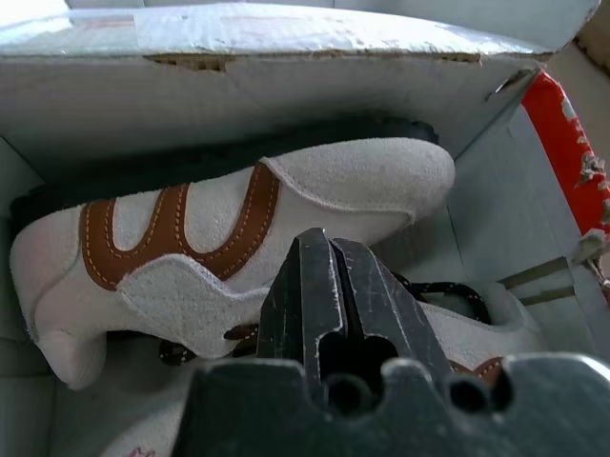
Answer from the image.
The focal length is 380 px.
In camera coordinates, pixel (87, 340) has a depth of 13 centimeters.
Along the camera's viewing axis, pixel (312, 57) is 11 centimeters out.
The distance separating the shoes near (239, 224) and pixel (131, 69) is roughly 6 centimeters.
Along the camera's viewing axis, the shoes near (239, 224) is 13 centimeters out.
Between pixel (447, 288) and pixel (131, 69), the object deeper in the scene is pixel (447, 288).
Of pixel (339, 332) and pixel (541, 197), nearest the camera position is pixel (339, 332).
